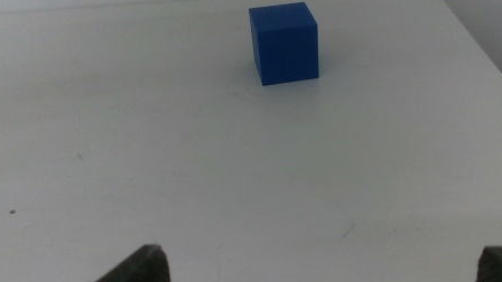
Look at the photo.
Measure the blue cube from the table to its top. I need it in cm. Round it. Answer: Roughly 5 cm
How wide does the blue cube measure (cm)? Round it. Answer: Roughly 5 cm
